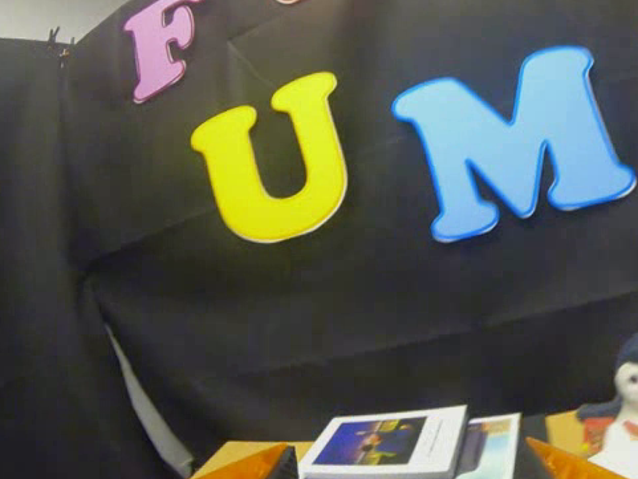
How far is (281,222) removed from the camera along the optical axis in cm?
84.1

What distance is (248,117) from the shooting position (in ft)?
2.757

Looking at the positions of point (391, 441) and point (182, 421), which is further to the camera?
point (182, 421)

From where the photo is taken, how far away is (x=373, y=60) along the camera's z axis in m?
0.723

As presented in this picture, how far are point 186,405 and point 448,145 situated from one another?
96.1cm

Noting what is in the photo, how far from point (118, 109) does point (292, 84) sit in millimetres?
541

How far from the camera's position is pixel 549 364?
649 millimetres

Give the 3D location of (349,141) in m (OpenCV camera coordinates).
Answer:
(0.049, -0.202, 0.762)

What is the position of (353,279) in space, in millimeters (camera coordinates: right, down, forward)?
(62, 83, 795)

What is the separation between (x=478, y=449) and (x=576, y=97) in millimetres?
623

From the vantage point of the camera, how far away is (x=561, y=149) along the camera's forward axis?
1.951 ft

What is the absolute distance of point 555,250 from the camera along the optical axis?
62.4 cm

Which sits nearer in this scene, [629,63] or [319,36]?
[629,63]

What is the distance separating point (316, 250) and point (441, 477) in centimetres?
50.9

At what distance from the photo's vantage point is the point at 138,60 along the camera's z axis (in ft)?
3.271

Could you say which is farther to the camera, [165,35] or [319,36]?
[165,35]

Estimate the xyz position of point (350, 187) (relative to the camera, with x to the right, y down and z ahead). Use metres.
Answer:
(0.054, -0.106, 0.771)

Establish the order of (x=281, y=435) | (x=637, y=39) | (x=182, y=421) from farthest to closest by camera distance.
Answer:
(x=182, y=421), (x=281, y=435), (x=637, y=39)

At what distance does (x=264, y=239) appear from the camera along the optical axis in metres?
0.863

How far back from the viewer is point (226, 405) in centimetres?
98.2

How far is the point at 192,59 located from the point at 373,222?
62.0 centimetres

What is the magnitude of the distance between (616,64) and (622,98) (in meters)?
0.071

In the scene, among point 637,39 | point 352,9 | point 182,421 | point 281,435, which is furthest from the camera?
point 182,421
